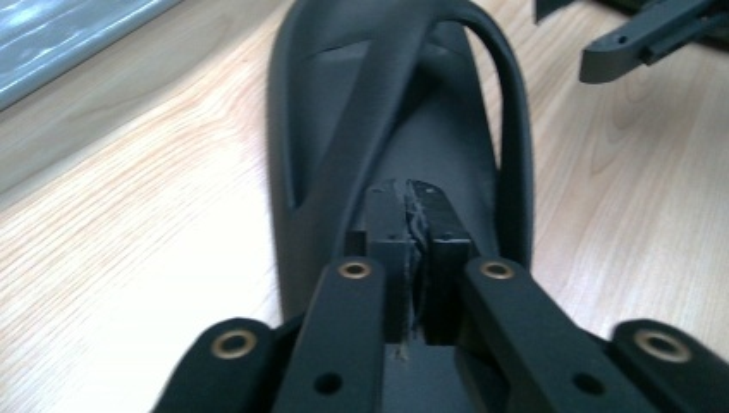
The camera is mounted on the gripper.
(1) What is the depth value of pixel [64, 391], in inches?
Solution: Maybe 5.3 in.
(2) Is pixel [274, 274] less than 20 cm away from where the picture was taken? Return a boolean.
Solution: true
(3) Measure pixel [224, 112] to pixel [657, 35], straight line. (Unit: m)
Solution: Approximately 0.186 m.
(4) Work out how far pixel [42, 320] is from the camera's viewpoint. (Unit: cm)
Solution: The depth is 14.1 cm.
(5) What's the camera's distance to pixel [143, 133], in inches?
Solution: The camera is 6.9 in from pixel [143, 133].
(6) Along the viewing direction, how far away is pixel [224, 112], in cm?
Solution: It's about 18.9 cm away.
